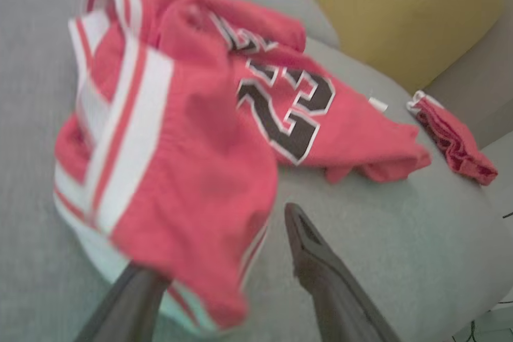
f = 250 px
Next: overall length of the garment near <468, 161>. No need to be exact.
approximately 19cm

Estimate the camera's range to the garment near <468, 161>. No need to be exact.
approximately 37cm

